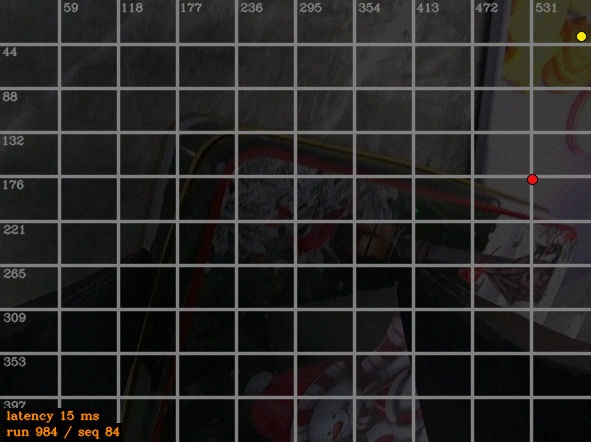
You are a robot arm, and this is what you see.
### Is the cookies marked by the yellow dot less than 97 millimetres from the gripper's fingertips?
nope

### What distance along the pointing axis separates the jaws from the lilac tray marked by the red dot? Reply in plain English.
About 115 millimetres.

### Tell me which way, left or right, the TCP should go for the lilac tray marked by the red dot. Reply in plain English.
Right!

